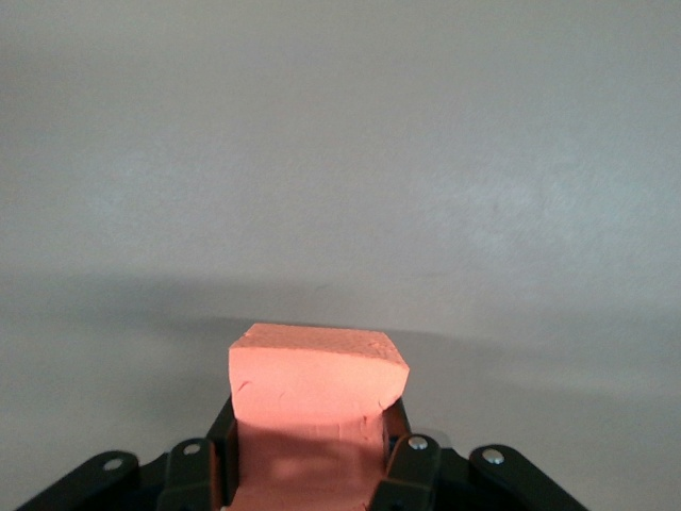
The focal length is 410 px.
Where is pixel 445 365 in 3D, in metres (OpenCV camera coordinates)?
(0.061, 0.064, 0.244)

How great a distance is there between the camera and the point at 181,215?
254mm

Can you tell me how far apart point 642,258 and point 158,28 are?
32.2 cm

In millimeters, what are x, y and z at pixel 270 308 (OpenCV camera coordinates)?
(-44, 31, 251)

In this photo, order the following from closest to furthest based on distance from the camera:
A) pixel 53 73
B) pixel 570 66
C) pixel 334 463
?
pixel 334 463 → pixel 570 66 → pixel 53 73

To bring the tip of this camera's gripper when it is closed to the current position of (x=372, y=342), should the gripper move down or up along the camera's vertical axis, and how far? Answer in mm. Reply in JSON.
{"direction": "up", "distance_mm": 29}

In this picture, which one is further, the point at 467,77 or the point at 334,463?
the point at 467,77

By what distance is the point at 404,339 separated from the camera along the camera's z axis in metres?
0.246

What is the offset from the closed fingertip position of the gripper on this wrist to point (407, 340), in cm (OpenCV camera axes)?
(4.9, -1.0, 8.2)

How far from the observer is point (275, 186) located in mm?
250

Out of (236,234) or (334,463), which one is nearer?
(334,463)

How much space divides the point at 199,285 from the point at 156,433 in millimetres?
97

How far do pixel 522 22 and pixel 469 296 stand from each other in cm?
16.3

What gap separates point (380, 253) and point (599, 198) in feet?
0.430

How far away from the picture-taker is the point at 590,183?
0.237m

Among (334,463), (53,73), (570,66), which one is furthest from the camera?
(53,73)

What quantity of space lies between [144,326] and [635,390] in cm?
29.7

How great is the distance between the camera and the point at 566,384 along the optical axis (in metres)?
0.240

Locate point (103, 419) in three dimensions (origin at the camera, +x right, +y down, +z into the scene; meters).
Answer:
(-0.152, 0.103, 0.258)

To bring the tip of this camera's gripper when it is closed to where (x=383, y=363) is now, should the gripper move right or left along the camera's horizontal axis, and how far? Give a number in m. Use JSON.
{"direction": "right", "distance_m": 0.024}

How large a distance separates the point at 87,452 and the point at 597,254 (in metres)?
0.336

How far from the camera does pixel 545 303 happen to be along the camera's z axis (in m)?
0.240

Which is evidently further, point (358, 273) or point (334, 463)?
point (358, 273)

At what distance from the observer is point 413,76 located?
0.244m

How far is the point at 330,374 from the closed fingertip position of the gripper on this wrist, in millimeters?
43

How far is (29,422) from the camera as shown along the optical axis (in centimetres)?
26.2

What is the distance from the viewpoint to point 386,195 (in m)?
0.246
